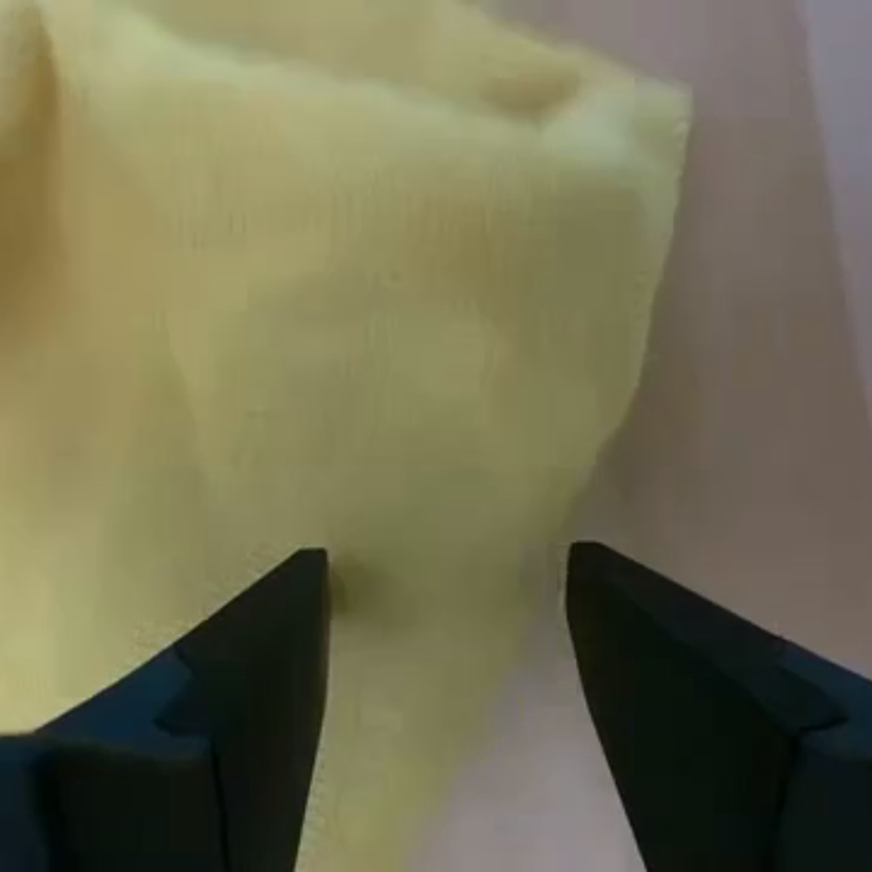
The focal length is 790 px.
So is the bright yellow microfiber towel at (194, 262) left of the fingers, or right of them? left
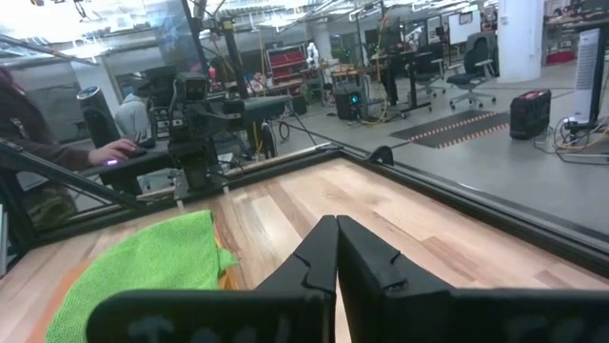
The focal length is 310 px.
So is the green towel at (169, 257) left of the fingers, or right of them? left
